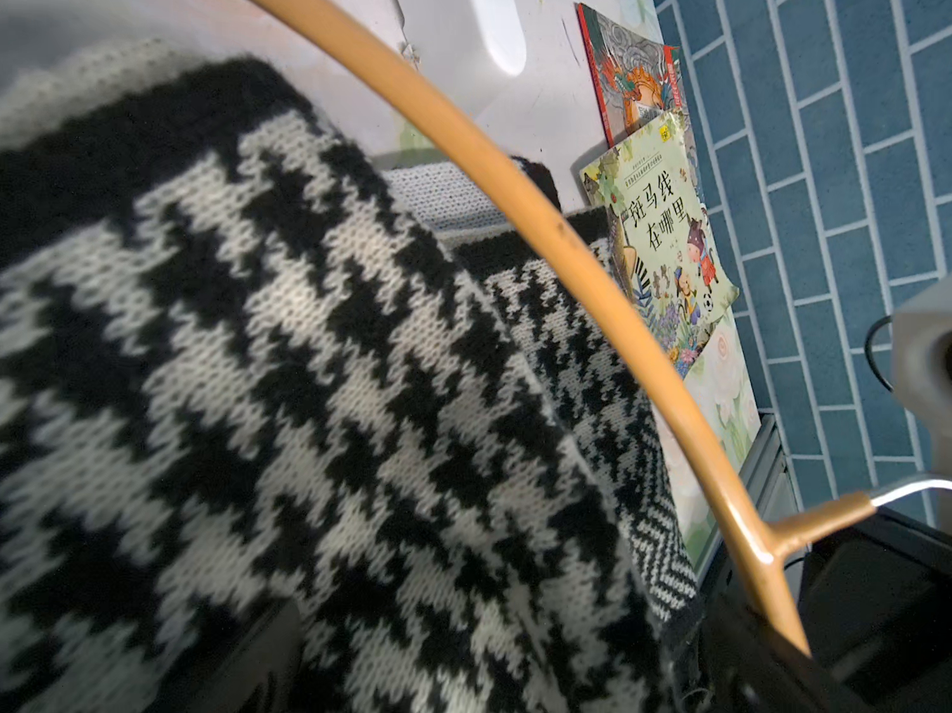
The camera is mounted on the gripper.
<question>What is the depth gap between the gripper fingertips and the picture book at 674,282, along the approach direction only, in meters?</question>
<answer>Close to 0.301 meters.</answer>
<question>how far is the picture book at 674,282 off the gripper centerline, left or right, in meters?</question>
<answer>Roughly 0.152 meters right.</answer>
